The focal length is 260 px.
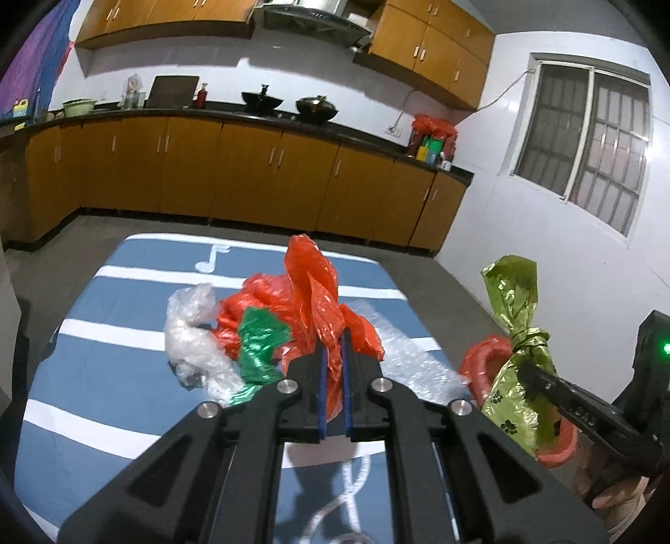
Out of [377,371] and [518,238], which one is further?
[518,238]

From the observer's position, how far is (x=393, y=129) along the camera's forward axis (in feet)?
6.724

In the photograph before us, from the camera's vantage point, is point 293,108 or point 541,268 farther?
point 293,108

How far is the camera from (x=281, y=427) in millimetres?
63

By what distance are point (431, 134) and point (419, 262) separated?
1.168m

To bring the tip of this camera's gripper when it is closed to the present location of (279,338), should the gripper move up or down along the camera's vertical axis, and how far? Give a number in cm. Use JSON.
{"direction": "down", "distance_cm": 2.9}

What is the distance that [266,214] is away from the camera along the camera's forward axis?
1652 mm

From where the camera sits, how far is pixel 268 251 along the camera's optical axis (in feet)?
1.626

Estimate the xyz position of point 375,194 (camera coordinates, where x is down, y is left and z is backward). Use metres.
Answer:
(-0.571, -0.300, -1.771)

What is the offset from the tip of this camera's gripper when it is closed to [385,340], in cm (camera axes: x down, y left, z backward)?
(5.4, -7.0, -20.2)

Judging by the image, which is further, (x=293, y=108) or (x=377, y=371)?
(x=293, y=108)

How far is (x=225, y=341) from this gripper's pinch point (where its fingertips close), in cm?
17.2

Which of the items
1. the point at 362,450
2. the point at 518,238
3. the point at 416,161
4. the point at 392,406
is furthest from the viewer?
the point at 416,161

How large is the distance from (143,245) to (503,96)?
2524 millimetres

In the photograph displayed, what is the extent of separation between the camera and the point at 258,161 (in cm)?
144.7

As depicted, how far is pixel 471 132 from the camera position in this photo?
1.837 m

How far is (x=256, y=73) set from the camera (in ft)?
4.967

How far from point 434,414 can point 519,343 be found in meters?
0.186

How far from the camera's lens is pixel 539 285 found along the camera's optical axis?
1254 mm

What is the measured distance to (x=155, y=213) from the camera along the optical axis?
148.6cm

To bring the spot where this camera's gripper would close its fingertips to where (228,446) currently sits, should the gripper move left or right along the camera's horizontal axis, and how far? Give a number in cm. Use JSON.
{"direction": "left", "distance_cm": 3.1}

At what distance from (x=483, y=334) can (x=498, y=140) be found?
1.528 m

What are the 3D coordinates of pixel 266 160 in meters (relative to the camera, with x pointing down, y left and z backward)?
(-0.707, 0.419, -1.462)

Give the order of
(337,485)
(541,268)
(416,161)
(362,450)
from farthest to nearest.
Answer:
1. (416,161)
2. (541,268)
3. (362,450)
4. (337,485)

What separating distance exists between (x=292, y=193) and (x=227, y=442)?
1.685m

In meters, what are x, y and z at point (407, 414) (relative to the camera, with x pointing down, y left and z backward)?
(0.040, -0.021, -0.063)

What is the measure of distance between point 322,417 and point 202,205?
1732mm
